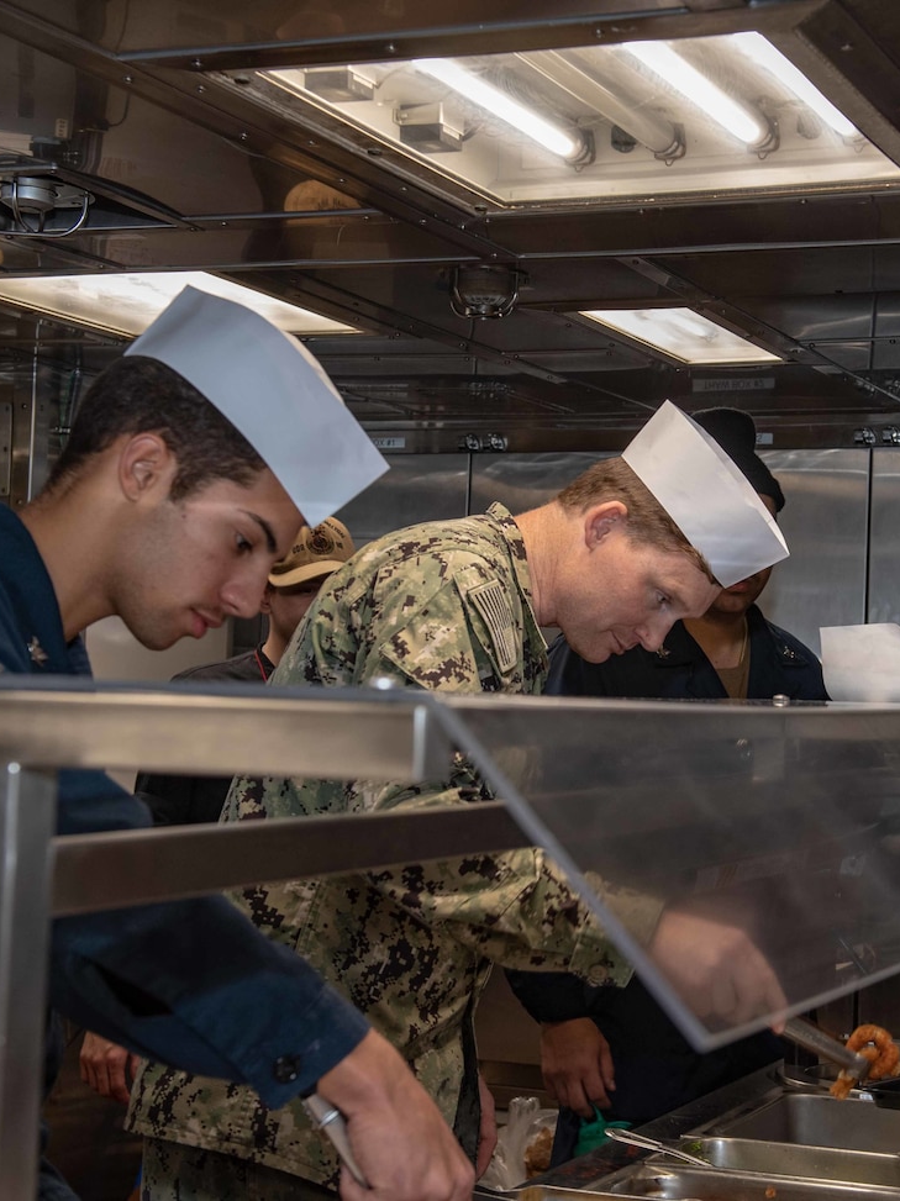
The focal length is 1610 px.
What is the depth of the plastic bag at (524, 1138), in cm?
330.5
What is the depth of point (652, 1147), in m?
2.049
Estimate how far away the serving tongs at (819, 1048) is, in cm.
197.8
